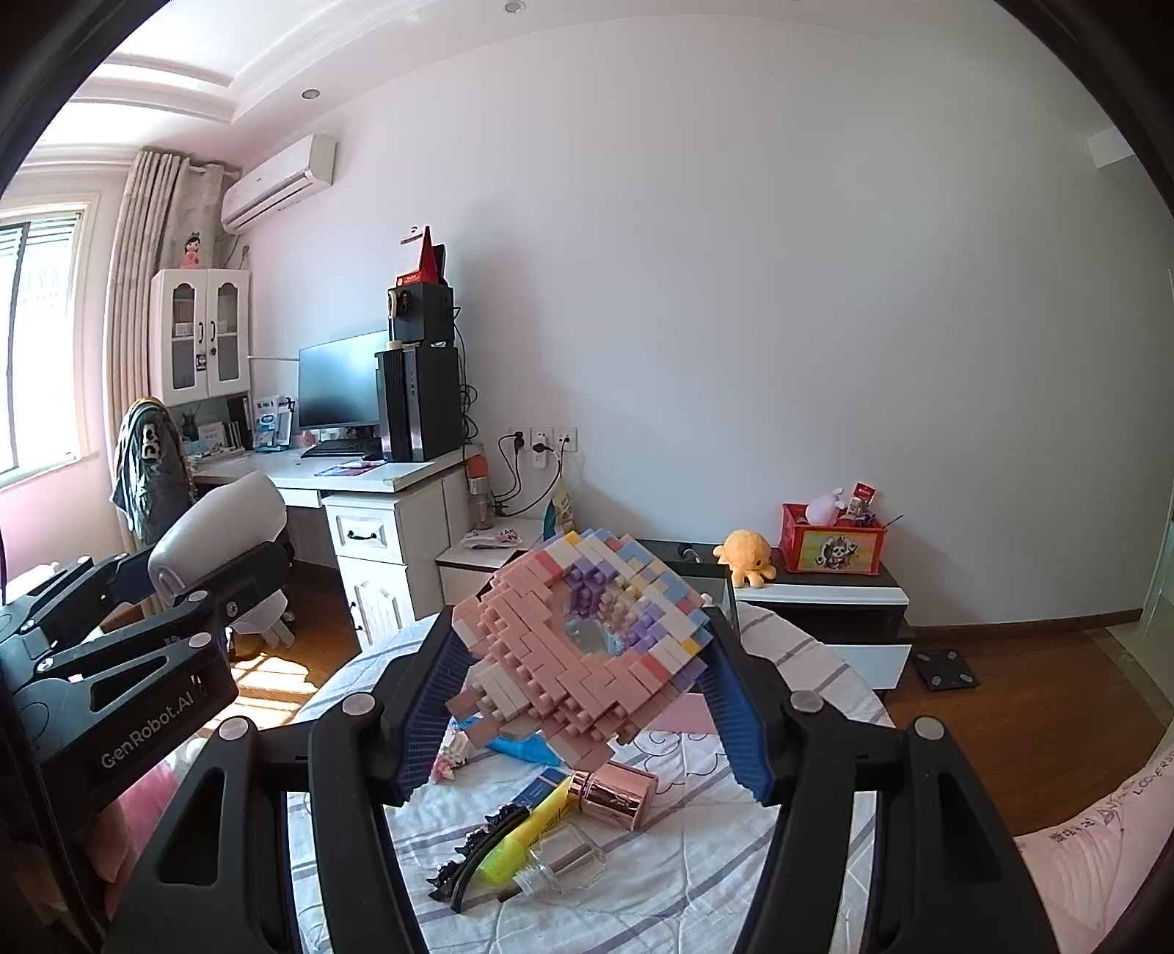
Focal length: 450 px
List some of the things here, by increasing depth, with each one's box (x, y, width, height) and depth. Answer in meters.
1. black hair clip: [426, 803, 104, 111], 0.203 m
2. yellow tube: [478, 776, 95, 110], 0.213 m
3. clear plastic container: [514, 822, 92, 75], 0.225 m
4. rose gold cylinder: [569, 762, 88, 69], 0.256 m
5. red toy box: [779, 503, 107, 73], 1.233 m
6. orange octopus plush: [714, 530, 63, 59], 1.243 m
7. black computer tower: [377, 342, 87, 120], 1.322 m
8. computer monitor: [297, 329, 92, 100], 1.599 m
9. clear plastic container: [467, 476, 27, 54], 1.605 m

